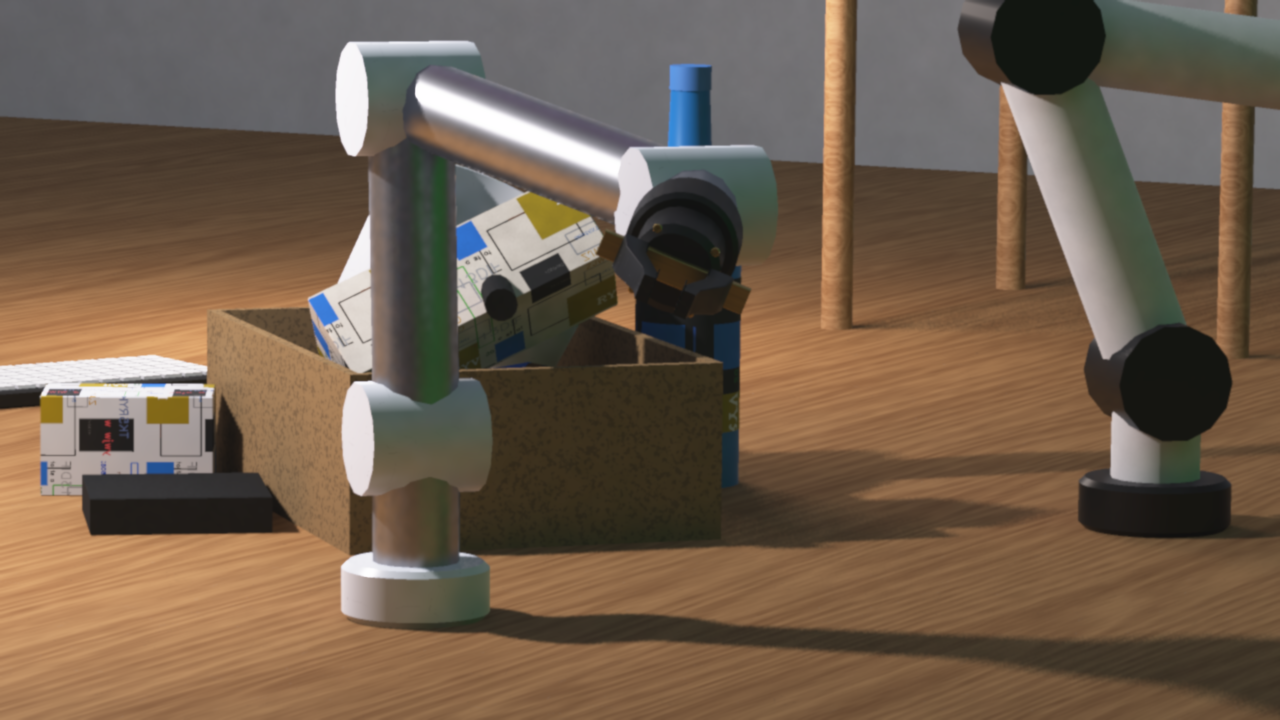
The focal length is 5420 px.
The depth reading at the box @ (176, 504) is 3.64 m.
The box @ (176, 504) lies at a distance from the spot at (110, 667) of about 0.49 m.
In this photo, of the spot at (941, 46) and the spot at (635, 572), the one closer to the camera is the spot at (635, 572).
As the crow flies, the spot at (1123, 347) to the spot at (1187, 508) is 0.12 m.
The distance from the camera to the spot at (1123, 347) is 3.68 m.
